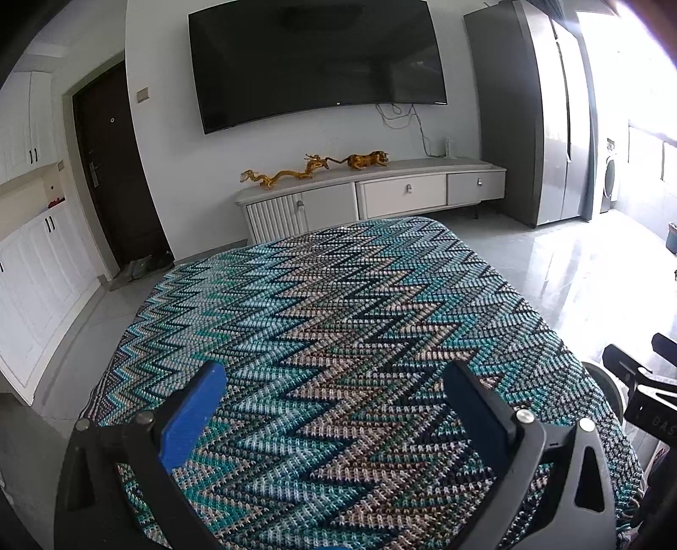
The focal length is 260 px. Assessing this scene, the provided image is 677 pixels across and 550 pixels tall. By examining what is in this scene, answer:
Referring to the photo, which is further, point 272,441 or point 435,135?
point 435,135

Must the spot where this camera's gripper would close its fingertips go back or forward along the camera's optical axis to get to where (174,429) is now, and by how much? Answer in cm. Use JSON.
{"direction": "back", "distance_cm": 7.1}

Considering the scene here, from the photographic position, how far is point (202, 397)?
0.264 feet

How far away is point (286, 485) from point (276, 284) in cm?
27.6

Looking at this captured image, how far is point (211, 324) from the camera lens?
317 mm

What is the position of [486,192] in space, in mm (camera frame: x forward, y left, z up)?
(1515, -1060, 648)

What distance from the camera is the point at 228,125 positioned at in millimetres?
1159

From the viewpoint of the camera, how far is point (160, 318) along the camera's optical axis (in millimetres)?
347

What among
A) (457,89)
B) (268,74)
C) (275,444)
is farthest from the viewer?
(457,89)

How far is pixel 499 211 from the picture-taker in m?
1.699

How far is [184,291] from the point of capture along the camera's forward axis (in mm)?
404

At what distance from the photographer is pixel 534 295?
0.904m

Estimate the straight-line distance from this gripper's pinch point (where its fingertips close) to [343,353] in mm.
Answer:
127

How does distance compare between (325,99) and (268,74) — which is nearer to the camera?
(268,74)

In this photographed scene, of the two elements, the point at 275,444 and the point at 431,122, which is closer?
the point at 275,444

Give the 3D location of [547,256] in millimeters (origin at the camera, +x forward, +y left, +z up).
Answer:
(1129, -1231, 164)

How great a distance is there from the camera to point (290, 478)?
152 millimetres

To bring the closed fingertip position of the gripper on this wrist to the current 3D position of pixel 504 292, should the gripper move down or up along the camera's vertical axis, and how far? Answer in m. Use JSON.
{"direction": "up", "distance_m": 0.024}

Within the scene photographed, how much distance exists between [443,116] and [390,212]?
0.894m

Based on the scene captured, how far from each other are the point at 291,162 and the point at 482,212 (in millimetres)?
1420

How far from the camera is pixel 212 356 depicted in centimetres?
27.0

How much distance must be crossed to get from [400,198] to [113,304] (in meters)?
2.151

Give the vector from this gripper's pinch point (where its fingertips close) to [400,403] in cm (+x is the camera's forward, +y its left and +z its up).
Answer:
(6.5, -5.5, -6.4)

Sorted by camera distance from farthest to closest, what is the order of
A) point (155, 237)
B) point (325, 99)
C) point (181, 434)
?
point (155, 237) > point (325, 99) > point (181, 434)

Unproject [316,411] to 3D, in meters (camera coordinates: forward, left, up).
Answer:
(0.201, 0.016, -0.107)

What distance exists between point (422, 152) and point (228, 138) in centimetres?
126.8

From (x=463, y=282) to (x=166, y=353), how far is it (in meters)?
0.404
